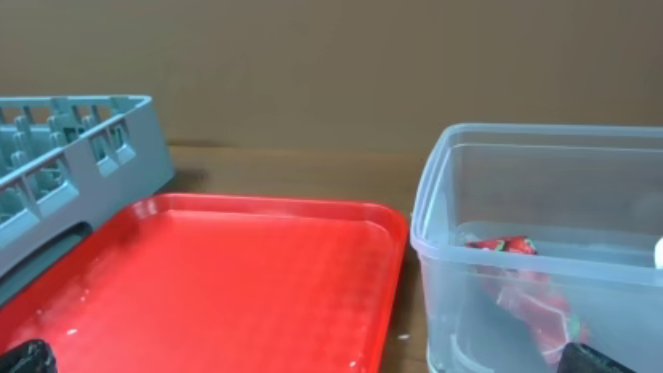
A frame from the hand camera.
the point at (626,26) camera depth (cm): 50.3
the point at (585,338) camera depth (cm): 27.0
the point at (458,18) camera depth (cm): 54.4
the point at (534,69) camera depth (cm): 54.6
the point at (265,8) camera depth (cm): 60.1
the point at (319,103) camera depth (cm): 63.7
